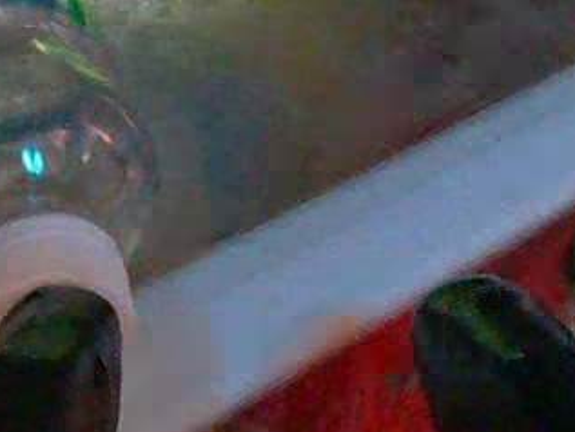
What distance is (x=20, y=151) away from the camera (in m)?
0.149

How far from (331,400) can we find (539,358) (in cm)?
24.6

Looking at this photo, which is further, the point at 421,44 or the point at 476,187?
the point at 421,44

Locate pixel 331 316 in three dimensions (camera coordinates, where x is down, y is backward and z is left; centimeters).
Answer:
(2.2, -16.4, -0.9)

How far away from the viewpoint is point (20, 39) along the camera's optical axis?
0.521 feet

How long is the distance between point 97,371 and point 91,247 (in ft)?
0.150

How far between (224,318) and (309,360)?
2.1cm

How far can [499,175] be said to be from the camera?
19.6 cm

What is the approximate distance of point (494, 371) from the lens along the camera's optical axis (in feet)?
0.265

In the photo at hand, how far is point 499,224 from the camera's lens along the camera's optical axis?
0.611ft

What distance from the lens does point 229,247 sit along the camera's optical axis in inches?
7.02

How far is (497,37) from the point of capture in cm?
24.9

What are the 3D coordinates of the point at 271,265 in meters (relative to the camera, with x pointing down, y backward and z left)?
(0.012, -0.172, 0.004)

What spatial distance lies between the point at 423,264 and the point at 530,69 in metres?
0.091

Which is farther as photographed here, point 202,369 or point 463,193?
point 463,193

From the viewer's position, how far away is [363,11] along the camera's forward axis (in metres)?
0.270

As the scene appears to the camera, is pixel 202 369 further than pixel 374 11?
No
